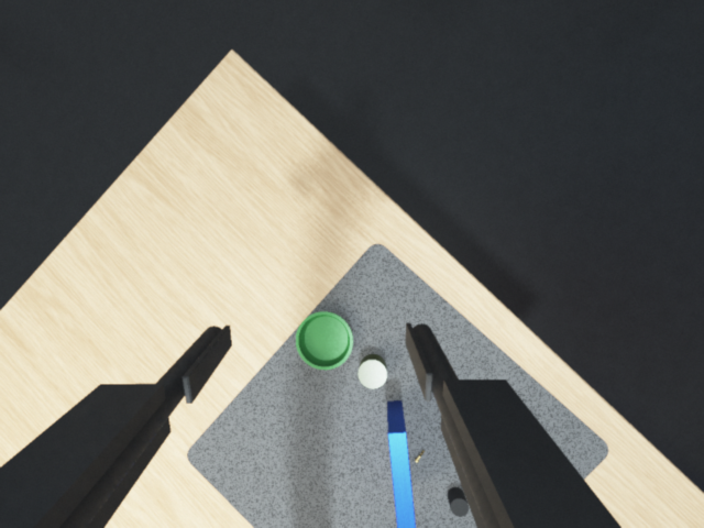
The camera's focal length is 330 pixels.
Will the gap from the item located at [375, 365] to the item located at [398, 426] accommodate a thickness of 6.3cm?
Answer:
no
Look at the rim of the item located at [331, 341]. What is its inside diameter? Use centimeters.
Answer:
6.8
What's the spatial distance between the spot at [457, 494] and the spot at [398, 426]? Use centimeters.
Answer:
14.6
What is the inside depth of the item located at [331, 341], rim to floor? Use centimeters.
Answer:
1.5
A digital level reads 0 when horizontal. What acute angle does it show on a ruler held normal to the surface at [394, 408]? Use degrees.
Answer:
0
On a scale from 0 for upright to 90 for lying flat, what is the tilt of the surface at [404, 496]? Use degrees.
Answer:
90
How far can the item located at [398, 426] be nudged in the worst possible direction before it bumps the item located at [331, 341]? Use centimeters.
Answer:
7.9
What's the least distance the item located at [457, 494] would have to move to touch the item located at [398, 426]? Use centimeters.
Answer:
4.8
